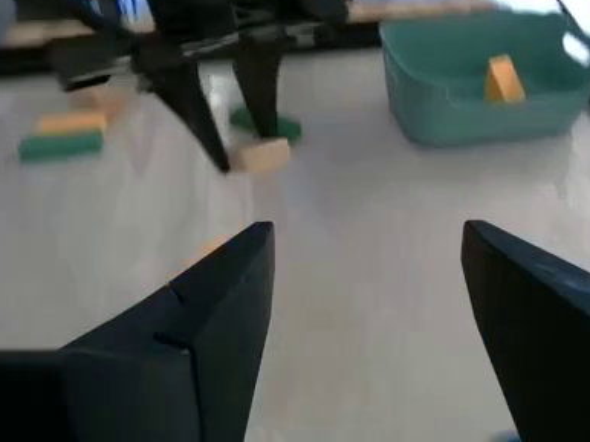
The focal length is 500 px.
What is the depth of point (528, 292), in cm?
8.1
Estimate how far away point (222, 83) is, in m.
0.581
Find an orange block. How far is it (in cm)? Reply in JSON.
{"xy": [505, 87], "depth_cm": 50.9}
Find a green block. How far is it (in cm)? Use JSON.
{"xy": [42, 146], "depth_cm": 45.9}
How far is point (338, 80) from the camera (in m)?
0.585
